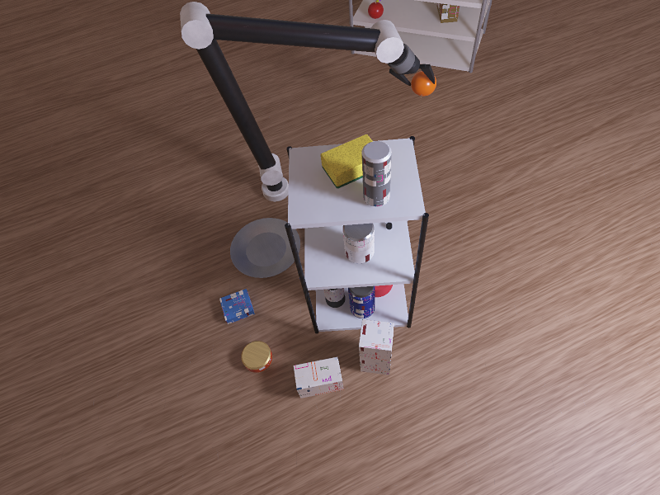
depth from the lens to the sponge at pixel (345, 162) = 3.1 feet
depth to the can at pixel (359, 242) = 3.6 feet
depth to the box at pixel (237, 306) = 4.7 feet
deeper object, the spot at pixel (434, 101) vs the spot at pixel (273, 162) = The spot at pixel (434, 101)
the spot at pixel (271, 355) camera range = 4.4 feet
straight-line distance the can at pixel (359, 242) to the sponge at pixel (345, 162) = 0.7 feet
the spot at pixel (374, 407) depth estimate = 4.1 feet
